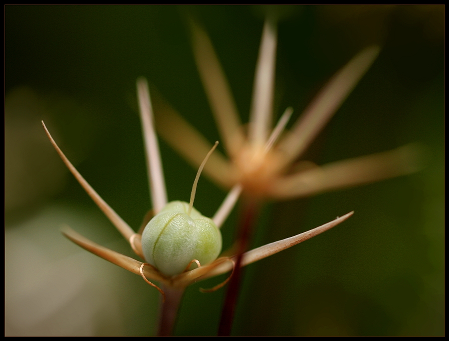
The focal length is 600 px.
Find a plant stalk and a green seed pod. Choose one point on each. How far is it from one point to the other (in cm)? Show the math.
Plant stalk: pixel (238, 271), depth ≈ 5.4 cm
Green seed pod: pixel (179, 239), depth ≈ 5.2 cm
Offset in the image plane ≈ 0.6 cm
Depth offset = 5.4 - 5.2 = 0.2 cm
Straight-line distance = √(offset in the image plane² + depth offset²) = √(0.6² + 0.2²) = 0.6 cm
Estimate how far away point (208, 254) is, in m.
0.054
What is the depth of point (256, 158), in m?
0.077
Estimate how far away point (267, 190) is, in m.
0.078
